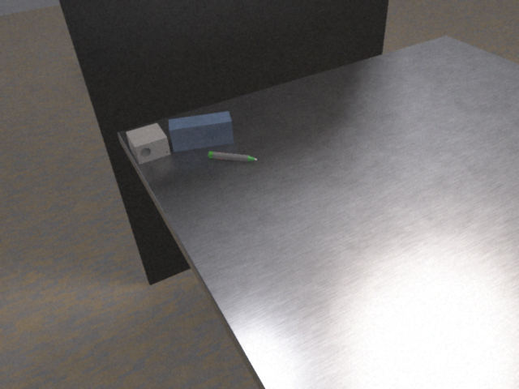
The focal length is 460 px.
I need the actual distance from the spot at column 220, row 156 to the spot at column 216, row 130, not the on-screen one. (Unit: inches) 2.4 inches.
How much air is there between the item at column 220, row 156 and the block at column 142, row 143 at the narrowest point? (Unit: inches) 3.3 inches.
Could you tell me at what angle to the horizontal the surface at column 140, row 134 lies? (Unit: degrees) 0°.
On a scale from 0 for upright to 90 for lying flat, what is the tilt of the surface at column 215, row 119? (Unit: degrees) 89°.
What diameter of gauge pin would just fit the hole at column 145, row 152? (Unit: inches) 0.8 inches.
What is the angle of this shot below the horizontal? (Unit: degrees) 39°.
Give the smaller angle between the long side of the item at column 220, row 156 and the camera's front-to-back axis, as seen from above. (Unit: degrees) 73°.
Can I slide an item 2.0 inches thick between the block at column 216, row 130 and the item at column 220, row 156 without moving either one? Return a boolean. False
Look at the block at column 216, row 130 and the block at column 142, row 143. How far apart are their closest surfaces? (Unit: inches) 0.3 inches.
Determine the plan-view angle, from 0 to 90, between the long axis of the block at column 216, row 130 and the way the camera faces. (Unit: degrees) 82°.
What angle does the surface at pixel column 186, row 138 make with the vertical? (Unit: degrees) 0°.
